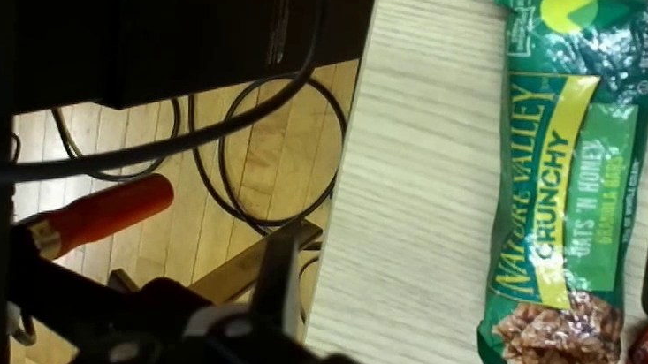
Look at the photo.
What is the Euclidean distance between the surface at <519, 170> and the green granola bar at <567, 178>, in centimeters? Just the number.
1.3
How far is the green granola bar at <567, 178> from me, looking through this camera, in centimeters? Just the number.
17.4
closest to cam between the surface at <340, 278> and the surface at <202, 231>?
surface at <340, 278>
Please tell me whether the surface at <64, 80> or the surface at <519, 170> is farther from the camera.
surface at <64, 80>
